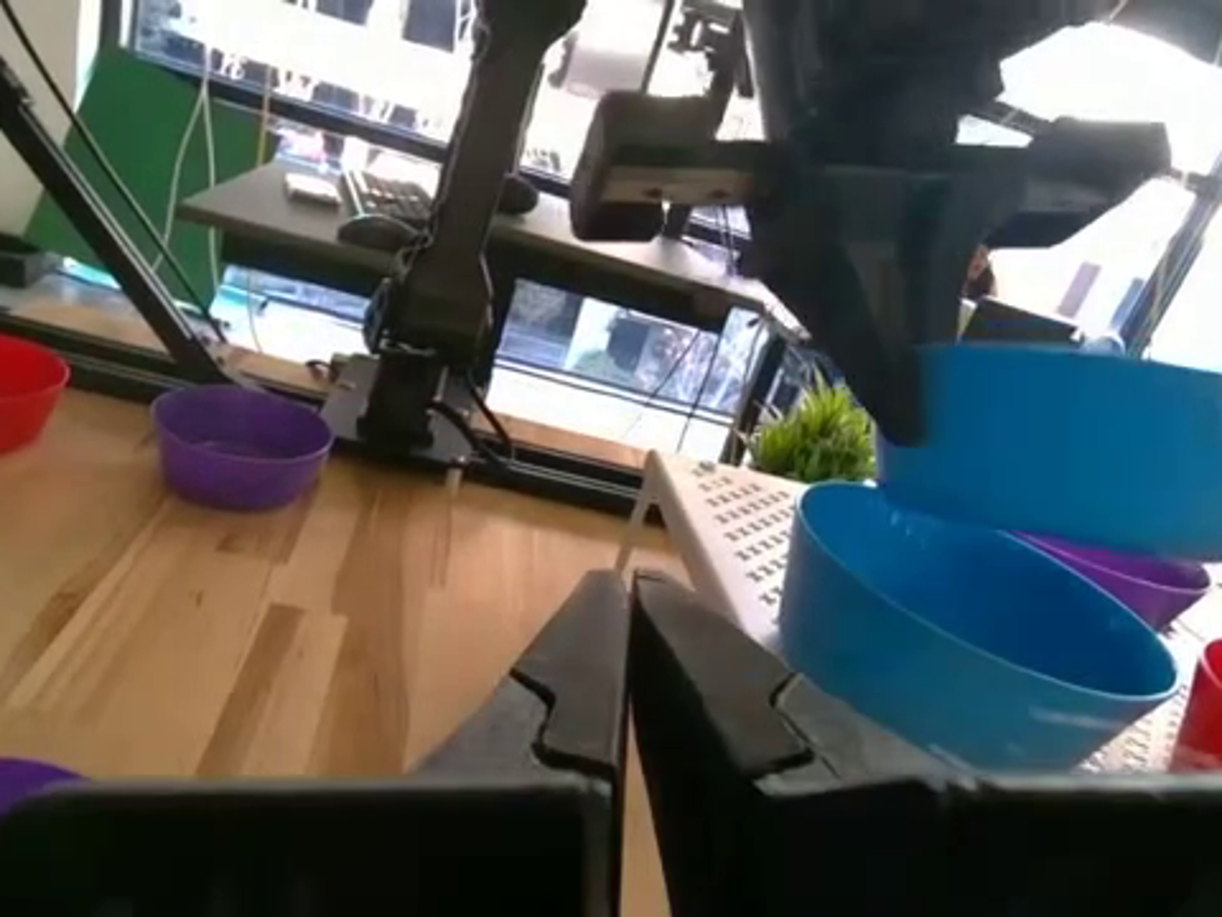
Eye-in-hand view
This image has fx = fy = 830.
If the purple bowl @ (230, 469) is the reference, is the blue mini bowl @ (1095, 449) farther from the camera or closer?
Closer

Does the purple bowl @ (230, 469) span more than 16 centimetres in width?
No

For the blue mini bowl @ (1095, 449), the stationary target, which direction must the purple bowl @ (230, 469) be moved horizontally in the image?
Right

